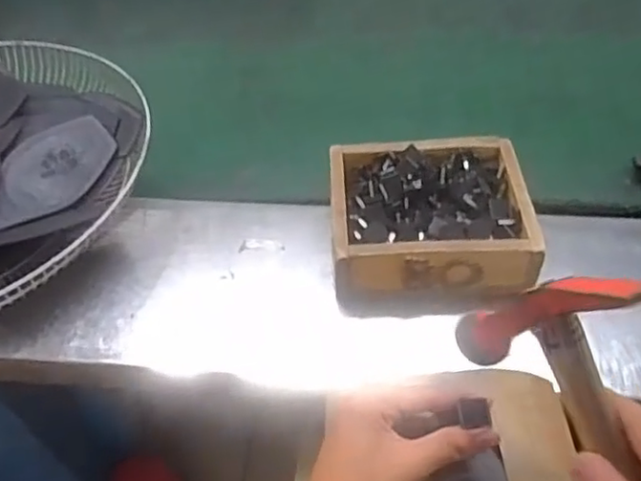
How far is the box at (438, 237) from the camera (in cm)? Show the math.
Edges: (331, 237), (544, 237)
Actual span ≈ 20.3 cm
Apparent span = 544 − 331 = 213 px
Focal length ≈ 640 px
Distance from the camera = focal length × actual span / apparent span = 640 × 20.3 / 213 = 61.0 cm
